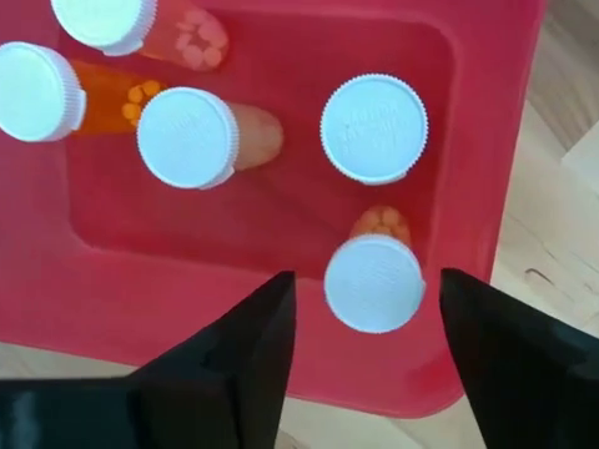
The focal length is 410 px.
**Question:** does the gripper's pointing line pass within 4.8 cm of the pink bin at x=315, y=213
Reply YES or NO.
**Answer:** YES

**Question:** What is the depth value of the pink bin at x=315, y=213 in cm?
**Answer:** 17.3

